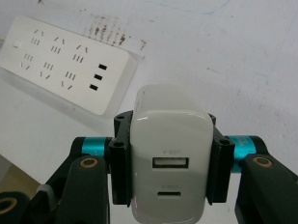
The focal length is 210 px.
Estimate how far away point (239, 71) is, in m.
0.24
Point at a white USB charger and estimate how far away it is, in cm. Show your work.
Position in the image: (172, 171)
Opposite edges: (131, 155), (210, 155)
Size in pixels = 210 - 131 = 79 px
True size ≈ 3.1 cm
Depth = focal length * true size / size in pixels = 210 * 3.1 / 79 = 8.2 cm
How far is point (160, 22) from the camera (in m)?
0.28
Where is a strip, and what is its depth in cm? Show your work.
Position in the image: (67, 62)
Opposite edges: (53, 95), (79, 34)
Size in pixels = sqrt((79 - 53)^2 + (95 - 34)^2) = 66 px
True size ≈ 8.9 cm
Depth = focal length * true size / size in pixels = 210 * 8.9 / 66 = 28.3 cm
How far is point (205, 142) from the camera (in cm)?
7.9
